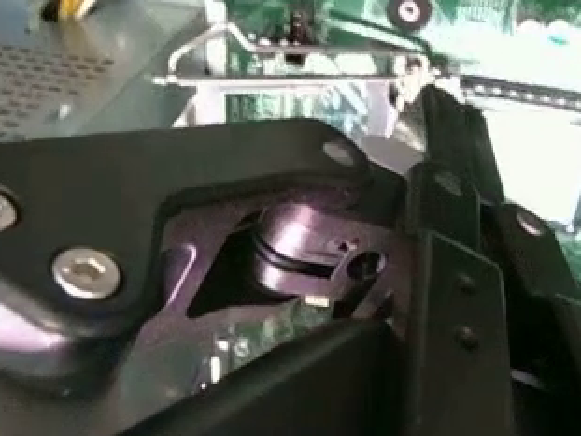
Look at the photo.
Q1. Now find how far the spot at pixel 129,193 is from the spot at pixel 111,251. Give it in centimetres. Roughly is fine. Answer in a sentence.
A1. The direct distance between the spot at pixel 111,251 and the spot at pixel 129,193 works out to 1 centimetre.

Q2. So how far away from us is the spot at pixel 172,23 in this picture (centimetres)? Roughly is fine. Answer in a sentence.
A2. From the lens, the spot at pixel 172,23 is about 21 centimetres away.

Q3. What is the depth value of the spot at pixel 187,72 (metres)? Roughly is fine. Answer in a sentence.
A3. Looking through the camera, the spot at pixel 187,72 is about 0.20 metres away.

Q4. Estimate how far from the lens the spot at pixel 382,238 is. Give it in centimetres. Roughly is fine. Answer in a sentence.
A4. In camera coordinates, the spot at pixel 382,238 has a depth of 11 centimetres.

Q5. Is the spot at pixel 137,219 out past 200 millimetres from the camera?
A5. no

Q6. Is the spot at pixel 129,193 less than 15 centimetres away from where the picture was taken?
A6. yes

